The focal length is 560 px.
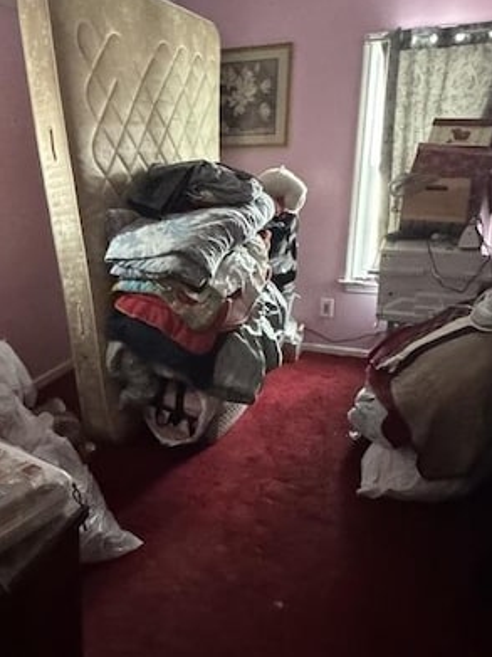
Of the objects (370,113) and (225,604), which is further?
(370,113)

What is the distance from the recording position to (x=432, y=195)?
10.1ft

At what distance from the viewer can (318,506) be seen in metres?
2.18

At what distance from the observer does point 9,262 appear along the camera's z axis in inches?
110

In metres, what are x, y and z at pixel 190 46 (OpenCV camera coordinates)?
(-0.32, -1.48, 2.94)

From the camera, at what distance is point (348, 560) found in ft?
6.25

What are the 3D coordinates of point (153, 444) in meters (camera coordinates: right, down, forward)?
(-0.44, 0.53, 2.52)

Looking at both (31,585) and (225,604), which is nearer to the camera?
(31,585)

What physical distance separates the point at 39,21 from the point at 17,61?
890 mm

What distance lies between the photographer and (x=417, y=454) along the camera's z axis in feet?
7.11

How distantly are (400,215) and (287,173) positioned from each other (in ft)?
2.16

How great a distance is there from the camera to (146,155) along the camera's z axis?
2.62 m

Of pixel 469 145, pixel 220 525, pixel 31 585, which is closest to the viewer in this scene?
pixel 31 585

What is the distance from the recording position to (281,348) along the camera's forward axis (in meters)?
3.05

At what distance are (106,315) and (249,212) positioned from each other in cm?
82

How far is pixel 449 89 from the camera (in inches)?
130

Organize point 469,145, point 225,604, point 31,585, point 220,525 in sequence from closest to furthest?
1. point 31,585
2. point 225,604
3. point 220,525
4. point 469,145

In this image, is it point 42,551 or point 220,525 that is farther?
point 220,525

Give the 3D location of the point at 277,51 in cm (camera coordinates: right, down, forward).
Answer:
(15, -167, 348)

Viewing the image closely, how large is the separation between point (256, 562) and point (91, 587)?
21.3 inches

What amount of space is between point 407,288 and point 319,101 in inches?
51.4

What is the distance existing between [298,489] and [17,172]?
2.12 meters

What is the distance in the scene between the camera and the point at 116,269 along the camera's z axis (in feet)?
7.49
